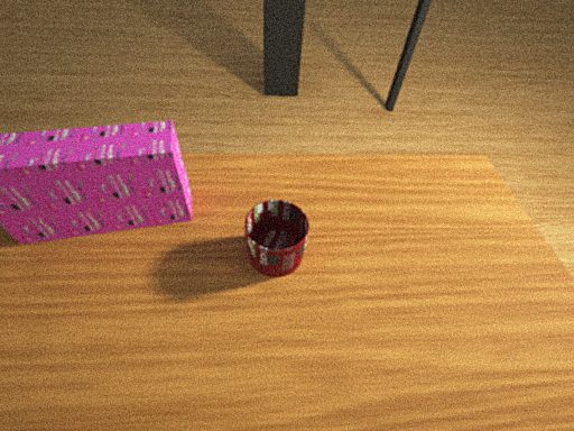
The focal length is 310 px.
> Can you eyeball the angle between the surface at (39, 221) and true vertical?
0°
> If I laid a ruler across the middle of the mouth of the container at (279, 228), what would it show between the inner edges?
7.2 cm
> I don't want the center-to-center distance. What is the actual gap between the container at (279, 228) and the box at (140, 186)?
8.9 cm
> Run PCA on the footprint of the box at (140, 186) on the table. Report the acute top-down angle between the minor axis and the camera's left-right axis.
73°
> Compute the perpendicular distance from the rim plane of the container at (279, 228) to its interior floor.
5.9 cm
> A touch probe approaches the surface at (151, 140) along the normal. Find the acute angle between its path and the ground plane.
90°
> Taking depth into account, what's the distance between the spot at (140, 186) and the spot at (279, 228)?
17.8 cm
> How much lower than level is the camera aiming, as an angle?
50°
